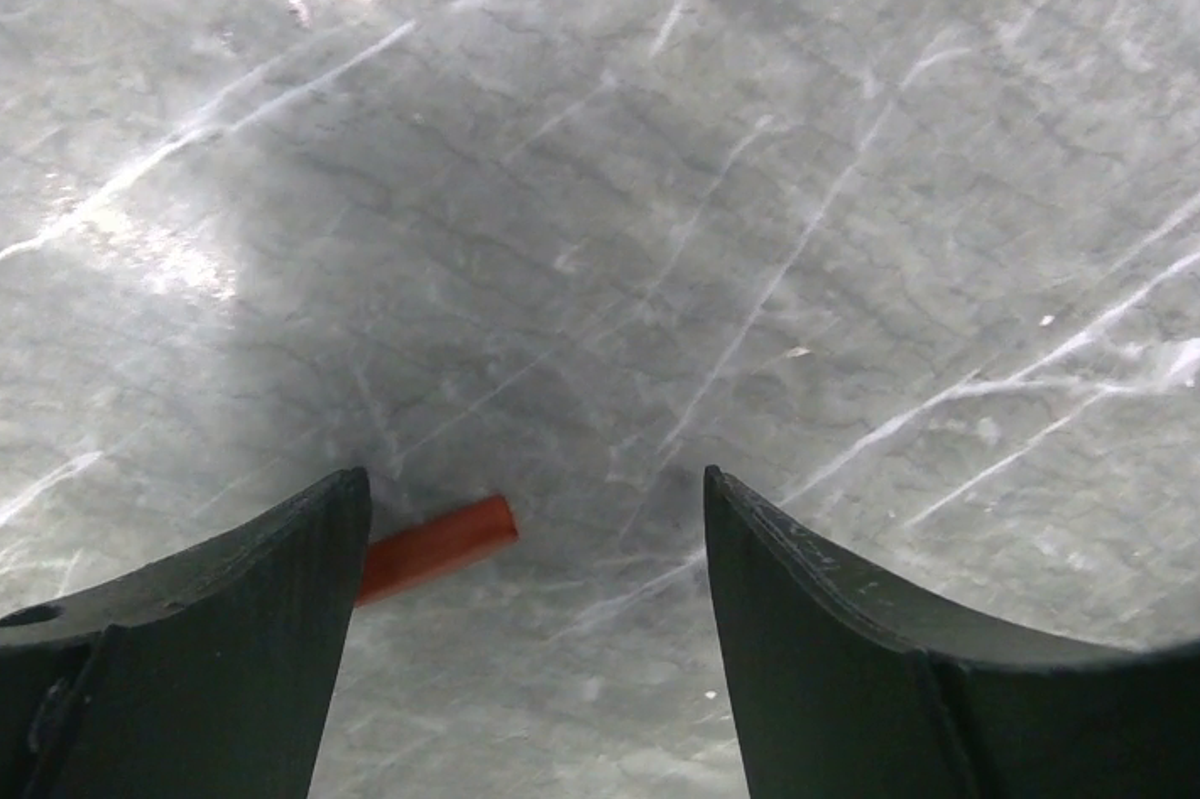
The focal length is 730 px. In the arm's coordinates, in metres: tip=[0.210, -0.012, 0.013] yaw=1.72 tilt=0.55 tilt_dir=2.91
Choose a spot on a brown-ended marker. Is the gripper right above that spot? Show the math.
Brown-ended marker: at (438, 546)
Where the gripper would land: (526, 462)
Offset right in the picture ≈ -0.021 m
Offset up in the picture ≈ -0.017 m
Picture right, in the arm's axes = (cos(yaw), sin(yaw)) = (cos(1.72), sin(1.72)) = (-0.149, 0.989)
Picture up, in the arm's axes = (-sin(yaw), cos(yaw)) = (-0.989, -0.149)
Move = offset right × picture right + offset up × picture up = -0.021 × (-0.149, 0.989) + (-0.017) × (-0.989, -0.149) = (0.020, -0.018) m
Goal = tip + move = (0.210, -0.012) + (0.020, -0.018) = (0.230, -0.030) m
Length of the move = √(0.020² + (-0.018)²) = 0.027 m
Lined up (within 0.02 m)? 0.027 ≥ 0.02, so no
